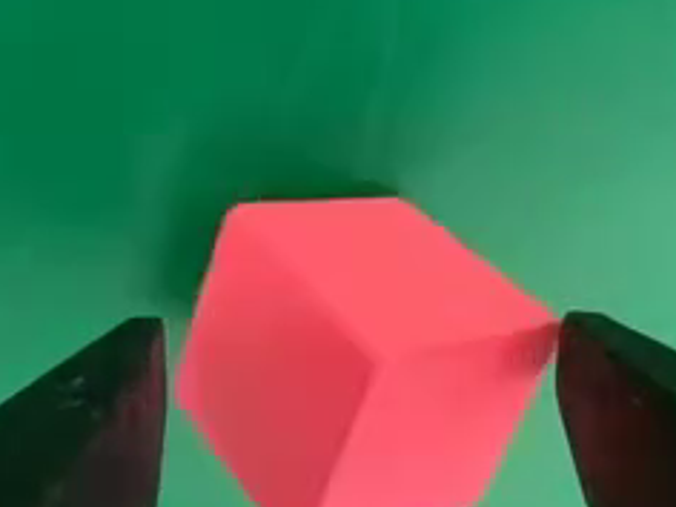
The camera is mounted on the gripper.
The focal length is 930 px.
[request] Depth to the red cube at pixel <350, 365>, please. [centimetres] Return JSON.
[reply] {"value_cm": 8.8}
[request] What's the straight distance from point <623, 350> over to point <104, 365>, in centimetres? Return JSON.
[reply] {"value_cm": 5.0}
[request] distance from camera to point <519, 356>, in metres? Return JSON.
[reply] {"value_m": 0.098}
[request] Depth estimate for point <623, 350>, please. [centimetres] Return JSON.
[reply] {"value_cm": 9.3}
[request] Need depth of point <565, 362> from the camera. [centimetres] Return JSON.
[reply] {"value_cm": 10.4}
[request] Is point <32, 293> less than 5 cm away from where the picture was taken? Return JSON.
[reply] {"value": false}
